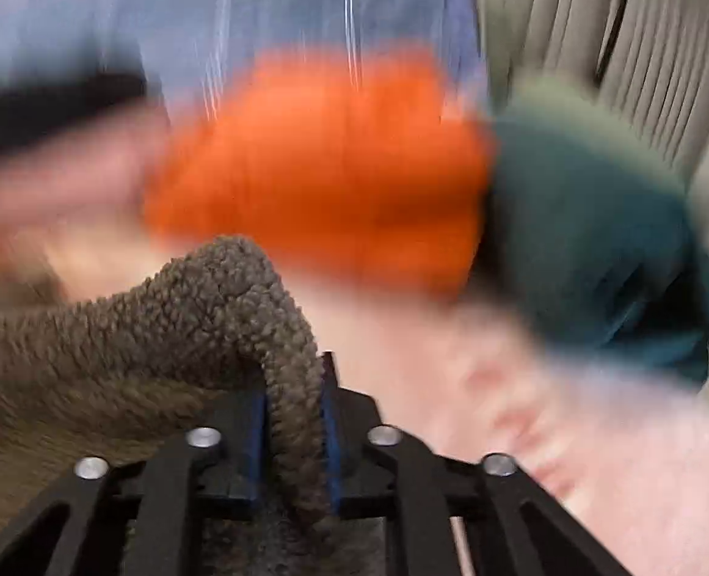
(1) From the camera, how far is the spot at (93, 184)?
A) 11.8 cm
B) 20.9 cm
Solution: B
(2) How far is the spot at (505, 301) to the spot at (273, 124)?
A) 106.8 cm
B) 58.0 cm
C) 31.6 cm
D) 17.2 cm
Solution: D
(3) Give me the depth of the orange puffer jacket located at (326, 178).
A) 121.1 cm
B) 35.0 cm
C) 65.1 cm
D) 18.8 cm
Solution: D
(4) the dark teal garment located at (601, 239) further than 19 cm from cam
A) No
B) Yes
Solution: A
